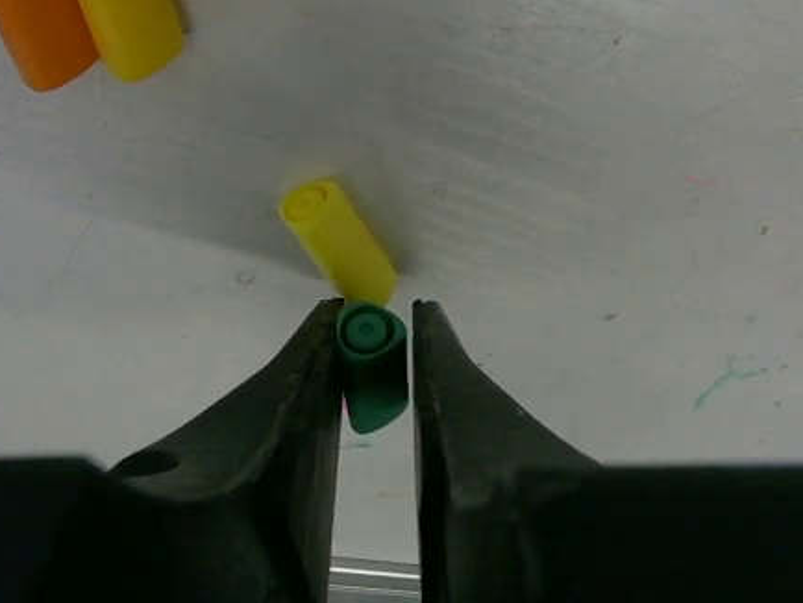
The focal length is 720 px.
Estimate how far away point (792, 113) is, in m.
0.13
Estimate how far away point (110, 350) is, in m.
0.17
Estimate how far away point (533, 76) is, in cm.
12.5
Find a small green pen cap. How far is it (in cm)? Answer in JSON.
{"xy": [370, 337], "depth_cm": 13.0}
